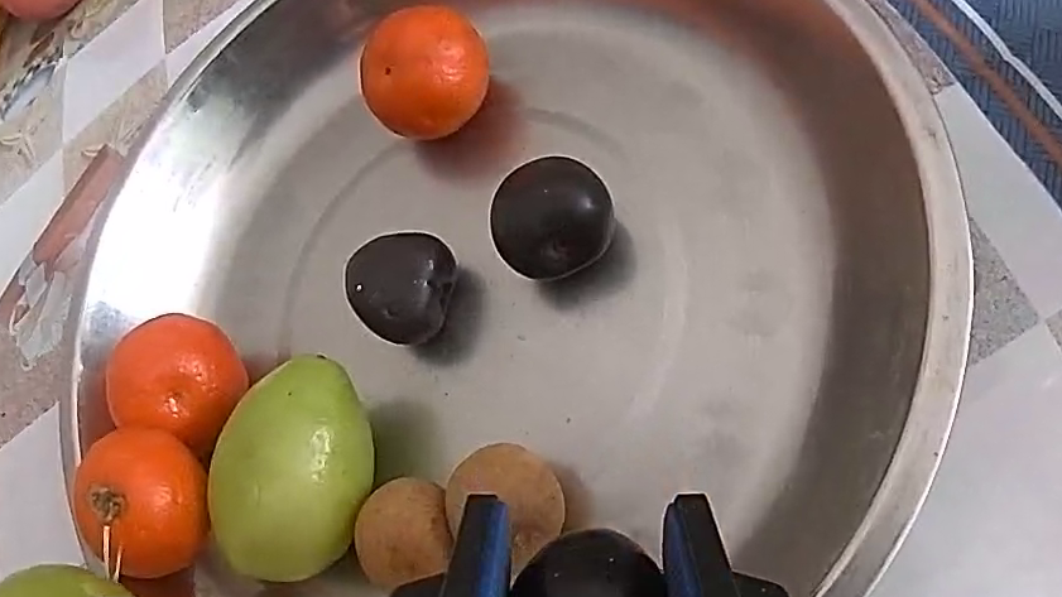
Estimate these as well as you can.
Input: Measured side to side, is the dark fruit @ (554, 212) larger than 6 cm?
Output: No.
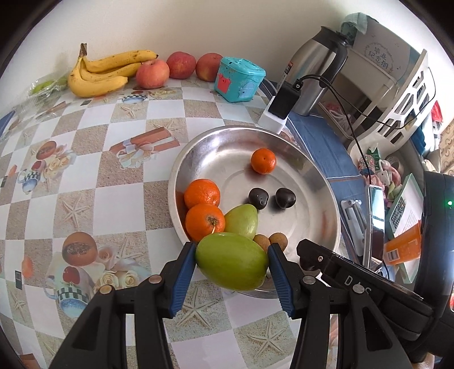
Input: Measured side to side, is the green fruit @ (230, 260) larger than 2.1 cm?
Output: Yes.
